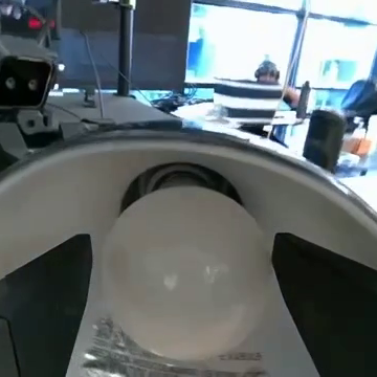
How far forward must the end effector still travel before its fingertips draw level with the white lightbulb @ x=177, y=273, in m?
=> About 0.006 meters.
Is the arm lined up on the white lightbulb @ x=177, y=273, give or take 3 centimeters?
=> Yes.
